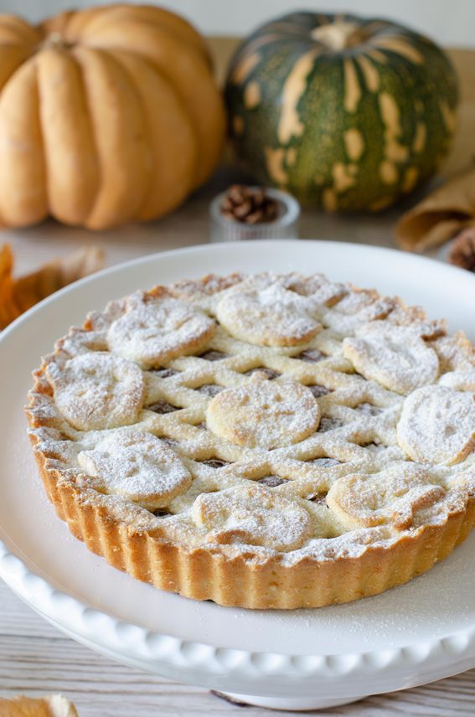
The pumpkin stem @ (337, 34) is how far from the camera (inches)? Number only.
Answer:
43.1
Need depth of the ribbed pumpkin @ (341, 108) from the camera. Answer in inches. Number only.
Answer:
41.1
distance from camera to the pastry circle @ (253, 518) (inches)? Number only.
Answer:
28.1
Tell me if the point at (243, 69) is farther away than the point at (137, 325). (yes/no)
Answer:
yes
Can you tell how far the point at (473, 286) is from the camera (inches)? Number only.
Answer:
34.9
